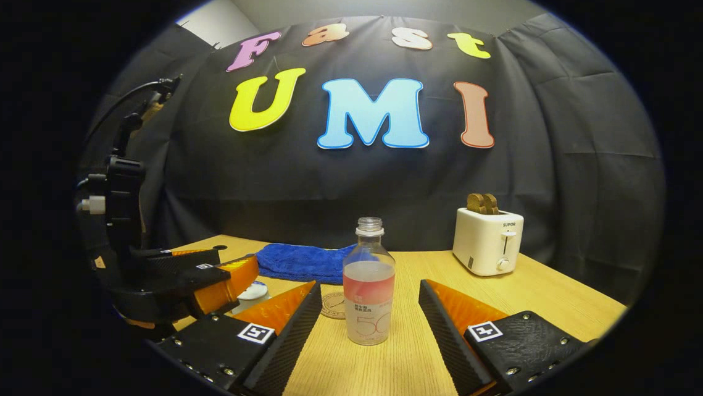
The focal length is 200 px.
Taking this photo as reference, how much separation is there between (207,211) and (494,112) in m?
1.269

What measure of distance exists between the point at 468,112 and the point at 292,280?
2.567 ft

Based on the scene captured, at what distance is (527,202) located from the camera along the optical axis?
50.4cm

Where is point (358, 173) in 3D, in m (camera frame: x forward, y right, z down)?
(0.611, 0.021, -0.085)

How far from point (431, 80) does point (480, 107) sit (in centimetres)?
21.3

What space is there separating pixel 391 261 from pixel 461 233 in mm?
376

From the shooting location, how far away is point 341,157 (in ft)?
2.025

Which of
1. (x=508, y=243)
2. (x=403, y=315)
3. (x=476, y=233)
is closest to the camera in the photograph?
(x=403, y=315)

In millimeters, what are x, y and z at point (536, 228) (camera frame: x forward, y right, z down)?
(490, 691, 128)

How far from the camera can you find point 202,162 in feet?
2.321

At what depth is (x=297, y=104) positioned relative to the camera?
2.084 ft

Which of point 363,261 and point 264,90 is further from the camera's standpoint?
point 264,90

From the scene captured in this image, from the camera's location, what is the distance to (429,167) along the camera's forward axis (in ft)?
1.882

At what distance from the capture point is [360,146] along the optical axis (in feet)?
1.988

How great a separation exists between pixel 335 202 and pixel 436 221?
0.330m

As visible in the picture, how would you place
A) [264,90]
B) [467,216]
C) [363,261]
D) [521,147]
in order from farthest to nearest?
[264,90], [521,147], [467,216], [363,261]

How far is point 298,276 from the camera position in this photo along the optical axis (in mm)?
403

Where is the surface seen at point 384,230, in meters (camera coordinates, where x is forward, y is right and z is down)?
(0.610, 0.104, 0.115)

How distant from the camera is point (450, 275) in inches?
15.29

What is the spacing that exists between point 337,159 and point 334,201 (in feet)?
0.499

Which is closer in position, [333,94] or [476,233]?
[476,233]

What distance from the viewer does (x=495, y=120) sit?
0.520 meters

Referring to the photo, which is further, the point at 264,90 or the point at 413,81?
the point at 264,90
